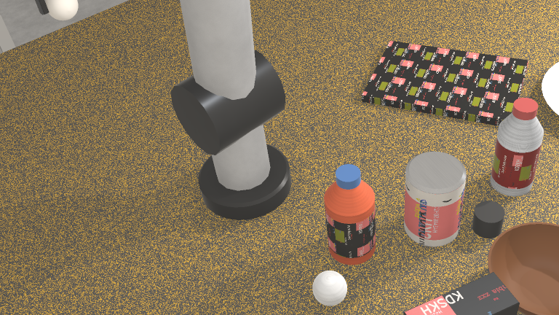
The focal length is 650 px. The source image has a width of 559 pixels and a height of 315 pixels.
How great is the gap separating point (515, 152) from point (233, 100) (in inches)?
14.76

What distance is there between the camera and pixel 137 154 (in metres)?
1.053

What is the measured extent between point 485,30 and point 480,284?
0.728 metres

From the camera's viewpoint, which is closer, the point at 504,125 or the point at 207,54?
the point at 207,54

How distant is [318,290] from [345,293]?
34mm

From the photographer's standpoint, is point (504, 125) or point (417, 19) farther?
point (417, 19)

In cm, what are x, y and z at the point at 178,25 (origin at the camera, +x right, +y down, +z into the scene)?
(-20.6, -26.8, 132.8)

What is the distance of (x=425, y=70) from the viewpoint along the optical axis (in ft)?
3.637

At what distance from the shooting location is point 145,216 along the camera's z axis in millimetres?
952

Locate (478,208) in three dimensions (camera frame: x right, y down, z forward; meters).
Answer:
(0.263, 0.067, 0.853)

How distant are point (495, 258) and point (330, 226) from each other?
0.207 meters

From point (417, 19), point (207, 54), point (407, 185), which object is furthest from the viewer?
point (417, 19)

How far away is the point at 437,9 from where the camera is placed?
1267 millimetres

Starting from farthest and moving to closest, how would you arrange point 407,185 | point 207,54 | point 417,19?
1. point 417,19
2. point 407,185
3. point 207,54

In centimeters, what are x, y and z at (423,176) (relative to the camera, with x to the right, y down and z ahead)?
(17.7, 2.3, 79.8)

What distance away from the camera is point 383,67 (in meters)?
1.128

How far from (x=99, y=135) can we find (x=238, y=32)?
1.490 ft

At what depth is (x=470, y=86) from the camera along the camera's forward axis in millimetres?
1064

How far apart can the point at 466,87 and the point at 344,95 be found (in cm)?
20.1

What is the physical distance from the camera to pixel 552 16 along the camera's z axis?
1208 millimetres

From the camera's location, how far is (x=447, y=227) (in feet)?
2.707

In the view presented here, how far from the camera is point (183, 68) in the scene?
3.992 feet
